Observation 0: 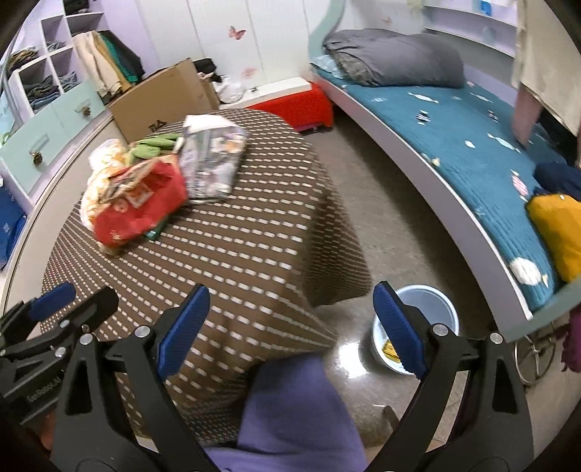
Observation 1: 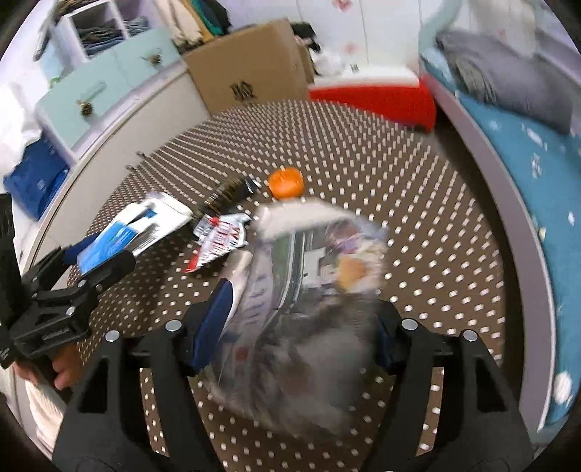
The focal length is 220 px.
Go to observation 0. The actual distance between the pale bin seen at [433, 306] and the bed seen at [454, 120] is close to 785 millimeters.
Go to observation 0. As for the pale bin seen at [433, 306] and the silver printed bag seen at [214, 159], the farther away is the pale bin.
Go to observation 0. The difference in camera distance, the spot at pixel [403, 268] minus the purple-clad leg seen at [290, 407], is 564 millimeters.
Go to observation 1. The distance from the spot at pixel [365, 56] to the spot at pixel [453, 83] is 625 millimeters.
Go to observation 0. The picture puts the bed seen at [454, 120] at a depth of 717 millimeters.
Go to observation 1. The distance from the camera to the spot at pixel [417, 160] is 180 millimeters.
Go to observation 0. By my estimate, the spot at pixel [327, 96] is 1394 millimeters from the camera.
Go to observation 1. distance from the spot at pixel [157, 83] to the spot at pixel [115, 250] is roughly 1000 millimeters
